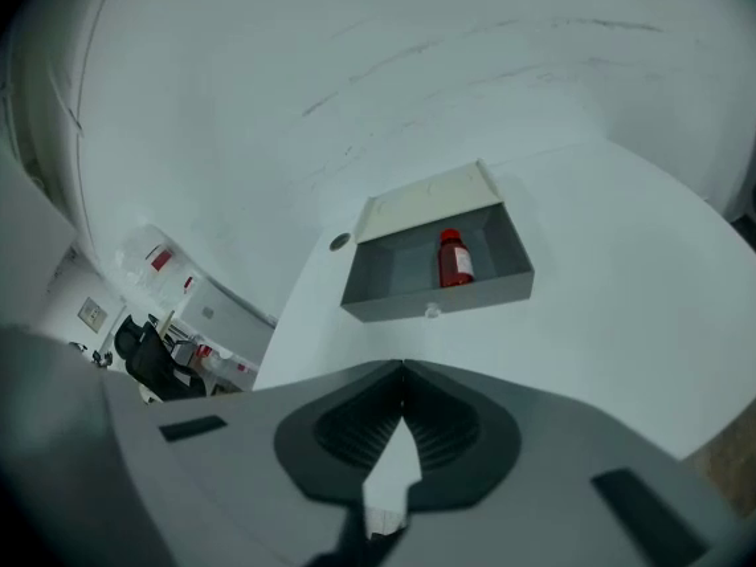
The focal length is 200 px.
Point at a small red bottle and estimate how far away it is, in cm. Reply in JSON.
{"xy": [454, 257], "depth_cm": 24.0}
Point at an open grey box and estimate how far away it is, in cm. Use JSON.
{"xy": [429, 300], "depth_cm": 22.2}
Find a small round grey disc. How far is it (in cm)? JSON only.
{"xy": [339, 240], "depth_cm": 51.6}
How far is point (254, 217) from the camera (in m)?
0.602
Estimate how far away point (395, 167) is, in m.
0.472
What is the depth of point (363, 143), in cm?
43.3
